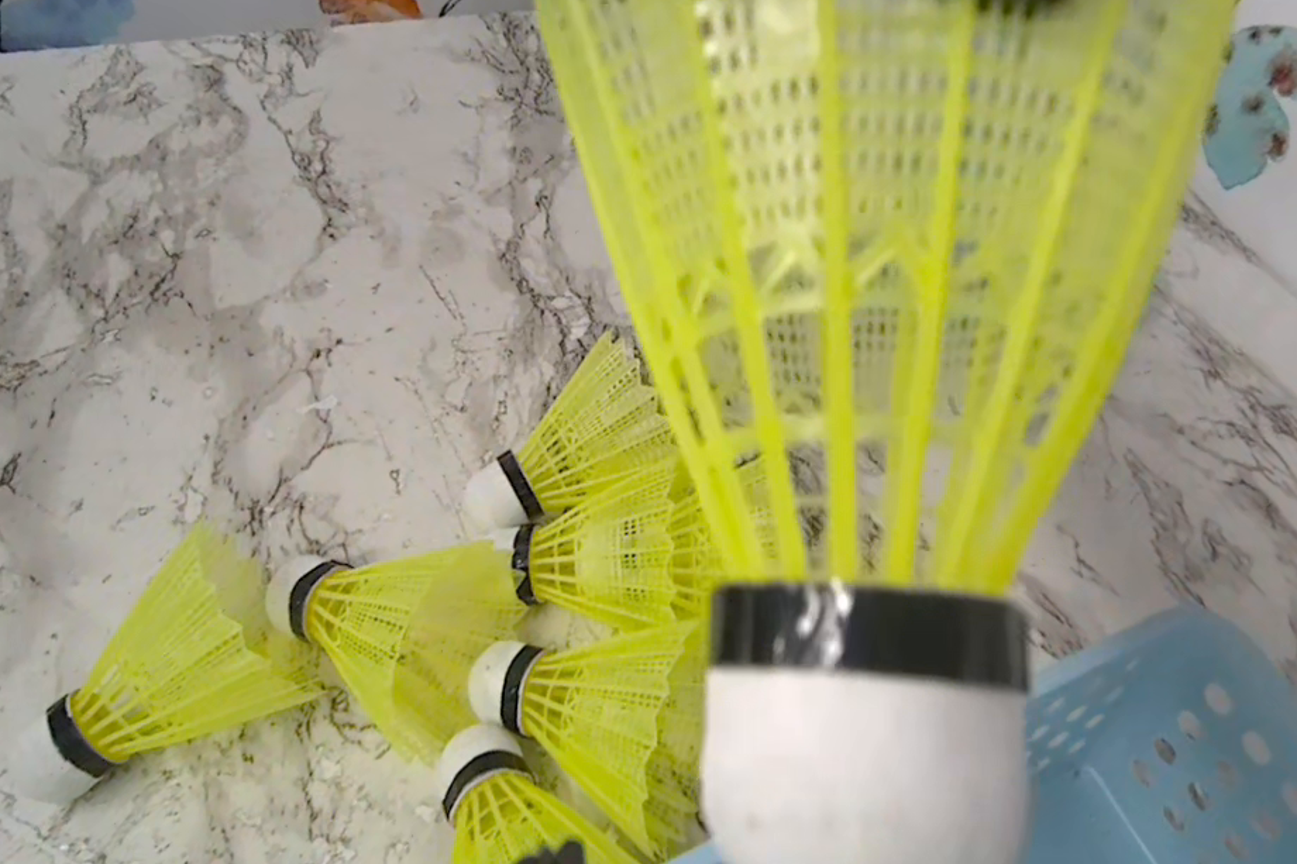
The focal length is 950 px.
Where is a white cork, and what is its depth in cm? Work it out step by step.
Pixel: (864, 797)
Endpoints: (703, 805), (1029, 821)
Size in the image = sqrt((1029 - 703)^2 + (821 - 805)^2) = 326 px
Actual size ≈ 2.4 cm
Depth = focal length * actual size / size in the image = 950 * 2.4 / 326 = 7.0 cm
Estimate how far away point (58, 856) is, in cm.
27.1
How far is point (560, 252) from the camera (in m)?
0.459
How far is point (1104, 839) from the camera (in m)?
0.311
